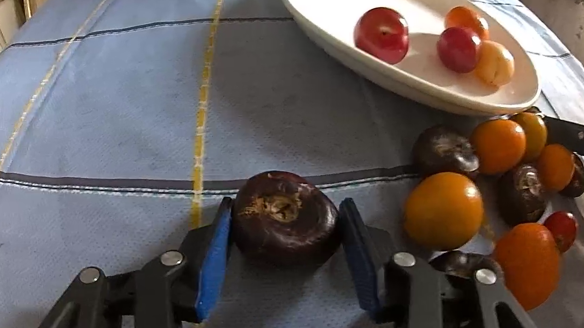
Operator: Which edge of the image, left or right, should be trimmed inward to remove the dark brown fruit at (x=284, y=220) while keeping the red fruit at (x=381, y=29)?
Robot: left
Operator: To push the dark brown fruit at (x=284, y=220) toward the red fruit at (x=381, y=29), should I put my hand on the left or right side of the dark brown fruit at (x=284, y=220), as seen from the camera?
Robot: left
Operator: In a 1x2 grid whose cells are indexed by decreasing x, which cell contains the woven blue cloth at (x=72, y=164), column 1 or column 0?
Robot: column 1
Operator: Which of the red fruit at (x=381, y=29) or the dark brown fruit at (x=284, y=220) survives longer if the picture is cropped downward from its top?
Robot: the dark brown fruit
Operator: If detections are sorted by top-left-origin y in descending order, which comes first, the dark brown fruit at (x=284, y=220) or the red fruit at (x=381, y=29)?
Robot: the dark brown fruit
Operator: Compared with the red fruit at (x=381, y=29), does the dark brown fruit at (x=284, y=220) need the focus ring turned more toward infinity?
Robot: no
